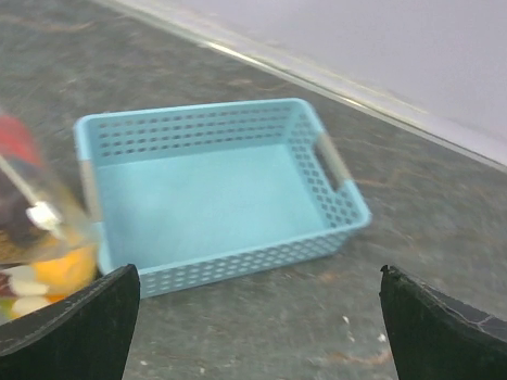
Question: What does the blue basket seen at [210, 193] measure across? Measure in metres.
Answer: Maybe 0.290 m.

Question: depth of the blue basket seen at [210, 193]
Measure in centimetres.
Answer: It's 55.4 cm away.

